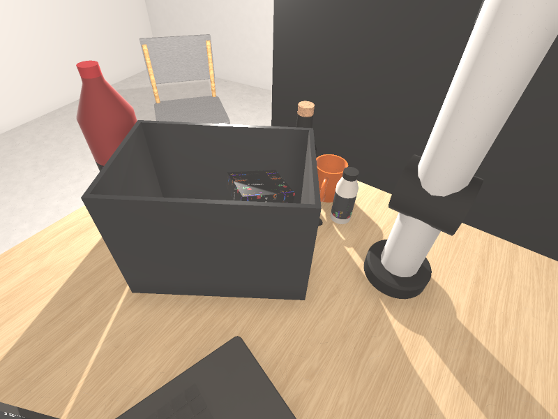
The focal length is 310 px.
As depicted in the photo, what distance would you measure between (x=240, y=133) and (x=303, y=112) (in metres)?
0.123

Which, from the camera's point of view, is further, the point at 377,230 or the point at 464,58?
the point at 377,230

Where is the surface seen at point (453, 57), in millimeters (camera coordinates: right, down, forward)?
(434, -379, 777)

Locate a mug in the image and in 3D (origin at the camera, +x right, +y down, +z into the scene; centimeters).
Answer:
[328,178], at (10.7, -6.7, 67.5)

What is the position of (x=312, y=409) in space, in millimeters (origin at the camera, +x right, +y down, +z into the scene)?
(45, 271, 422)

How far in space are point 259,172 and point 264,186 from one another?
4.6cm

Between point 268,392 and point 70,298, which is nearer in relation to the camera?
point 268,392

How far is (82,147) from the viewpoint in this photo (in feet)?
8.179

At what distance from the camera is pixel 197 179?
609 mm

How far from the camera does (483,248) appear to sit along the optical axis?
641 mm

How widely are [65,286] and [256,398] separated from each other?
383mm

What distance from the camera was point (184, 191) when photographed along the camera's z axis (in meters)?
0.631

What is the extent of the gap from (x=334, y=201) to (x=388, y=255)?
16.7 centimetres

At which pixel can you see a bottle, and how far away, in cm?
[345,196], 62.2 cm

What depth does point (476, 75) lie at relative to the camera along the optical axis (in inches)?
11.89

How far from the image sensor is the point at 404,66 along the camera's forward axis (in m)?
0.850

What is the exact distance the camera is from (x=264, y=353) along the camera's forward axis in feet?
1.552

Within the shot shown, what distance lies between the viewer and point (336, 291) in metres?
0.555

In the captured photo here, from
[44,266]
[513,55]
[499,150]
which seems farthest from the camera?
[499,150]
